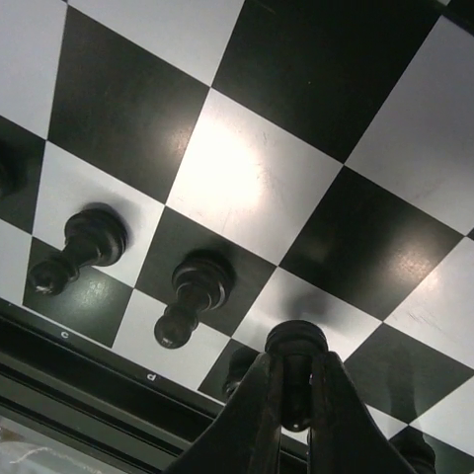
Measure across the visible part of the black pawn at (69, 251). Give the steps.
Actual span: about 2.4 cm
Edge pixels: (28, 275), (122, 223)
Span in the image = sqrt((122 - 28)^2 + (275 - 223)^2) = 107 px
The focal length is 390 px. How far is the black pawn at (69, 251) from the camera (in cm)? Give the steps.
Depth = focal length * actual span / span in the image = 390 * 2.4 / 107 = 8.7 cm
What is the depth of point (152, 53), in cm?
7.7
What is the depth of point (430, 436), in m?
0.12
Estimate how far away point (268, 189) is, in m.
0.09
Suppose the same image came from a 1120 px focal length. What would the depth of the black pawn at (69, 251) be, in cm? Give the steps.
Depth = focal length * actual span / span in the image = 1120 * 2.4 / 107 = 25.1 cm
